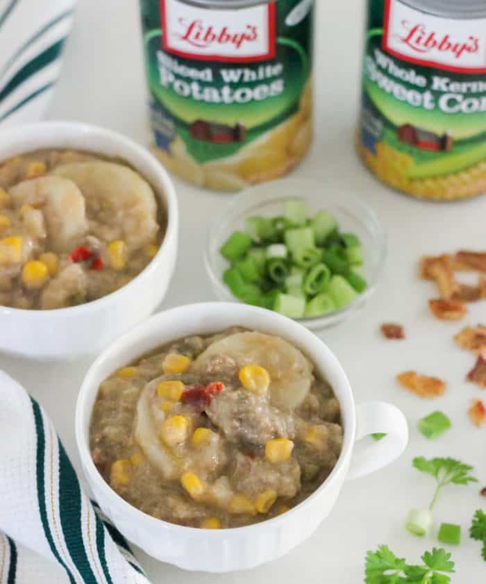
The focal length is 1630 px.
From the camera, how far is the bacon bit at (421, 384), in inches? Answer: About 27.5in
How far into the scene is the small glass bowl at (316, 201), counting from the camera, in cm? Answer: About 77.5cm
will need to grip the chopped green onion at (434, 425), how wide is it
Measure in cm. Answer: About 1.0cm
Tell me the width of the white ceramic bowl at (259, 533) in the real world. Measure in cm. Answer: About 12.1cm
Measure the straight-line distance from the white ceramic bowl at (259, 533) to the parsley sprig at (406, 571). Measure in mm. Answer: About 67mm
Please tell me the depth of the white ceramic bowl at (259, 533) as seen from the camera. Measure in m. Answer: About 0.589m
